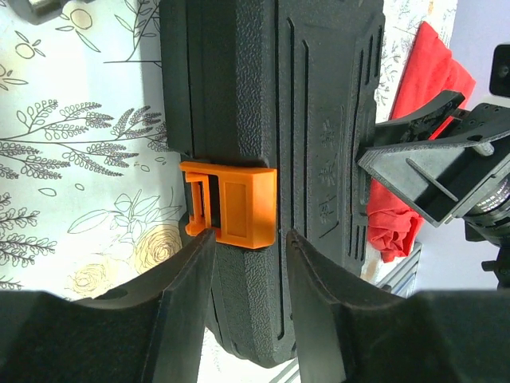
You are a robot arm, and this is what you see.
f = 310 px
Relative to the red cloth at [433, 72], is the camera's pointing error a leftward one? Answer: yes
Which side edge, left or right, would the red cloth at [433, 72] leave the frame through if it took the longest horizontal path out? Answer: left
